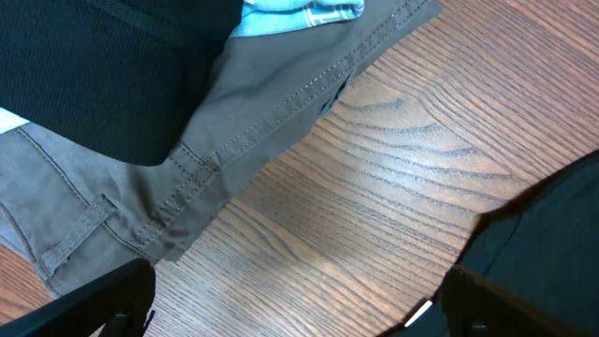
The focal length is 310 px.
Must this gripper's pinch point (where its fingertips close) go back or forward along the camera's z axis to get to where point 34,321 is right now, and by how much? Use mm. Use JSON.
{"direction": "back", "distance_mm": 38}

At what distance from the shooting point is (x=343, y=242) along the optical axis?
221 mm

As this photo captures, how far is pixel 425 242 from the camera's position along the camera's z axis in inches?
8.60

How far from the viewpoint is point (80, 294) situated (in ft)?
0.222

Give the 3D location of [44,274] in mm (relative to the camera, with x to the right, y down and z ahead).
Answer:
(-122, 50, 143)

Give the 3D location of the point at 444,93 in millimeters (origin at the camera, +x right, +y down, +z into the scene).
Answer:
(98, -52, 208)

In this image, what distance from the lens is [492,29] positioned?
202mm

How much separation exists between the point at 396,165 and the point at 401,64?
69mm

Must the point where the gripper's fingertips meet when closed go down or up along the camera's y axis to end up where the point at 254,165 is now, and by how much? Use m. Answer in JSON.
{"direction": "up", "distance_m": 0.036}

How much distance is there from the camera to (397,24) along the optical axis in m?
0.163

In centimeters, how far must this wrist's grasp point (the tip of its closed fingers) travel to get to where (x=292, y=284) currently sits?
14.0

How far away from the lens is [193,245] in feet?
0.740

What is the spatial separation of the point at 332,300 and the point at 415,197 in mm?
97

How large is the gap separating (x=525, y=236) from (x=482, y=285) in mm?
174

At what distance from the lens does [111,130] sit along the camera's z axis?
4.82 inches

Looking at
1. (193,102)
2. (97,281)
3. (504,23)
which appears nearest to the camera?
(97,281)

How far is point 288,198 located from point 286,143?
0.061 metres

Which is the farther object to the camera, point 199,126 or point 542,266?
point 542,266

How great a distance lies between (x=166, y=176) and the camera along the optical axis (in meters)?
0.155

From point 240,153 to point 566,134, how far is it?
22.1 centimetres

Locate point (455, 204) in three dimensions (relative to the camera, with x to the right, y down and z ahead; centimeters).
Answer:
(11.0, 2.5, 21.5)

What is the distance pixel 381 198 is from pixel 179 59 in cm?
15.7

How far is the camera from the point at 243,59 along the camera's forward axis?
0.154m

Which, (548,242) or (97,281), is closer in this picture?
(97,281)

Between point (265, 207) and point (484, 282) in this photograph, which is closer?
point (484, 282)

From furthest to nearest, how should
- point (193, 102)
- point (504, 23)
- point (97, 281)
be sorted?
point (504, 23)
point (193, 102)
point (97, 281)

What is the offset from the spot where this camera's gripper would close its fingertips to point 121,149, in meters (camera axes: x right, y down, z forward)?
(-0.075, -0.042, 0.032)
